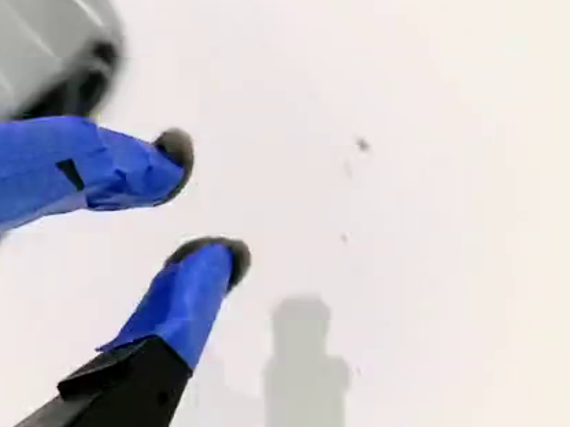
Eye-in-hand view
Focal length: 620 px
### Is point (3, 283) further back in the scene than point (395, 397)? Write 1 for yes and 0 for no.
1

